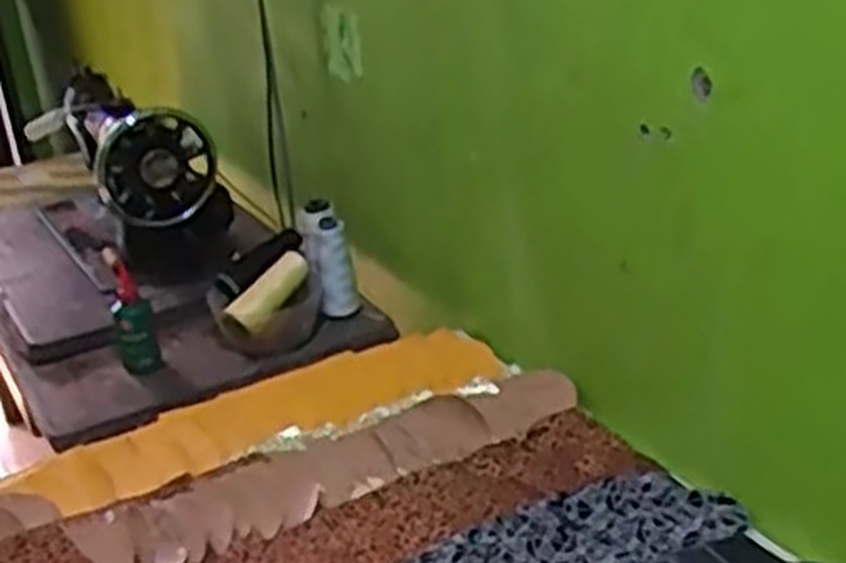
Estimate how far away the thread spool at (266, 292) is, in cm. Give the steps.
Endpoints: (236, 323), (304, 256)
Actual size ≈ 10.3 cm
Size in pixels = √((304 − 236)² + (323 − 256)²) = 95 px
Focal length ≈ 1140 px
Distance from the camera = focal length × actual size / size in pixels = 1140 × 10.3 / 95 = 123.6 cm
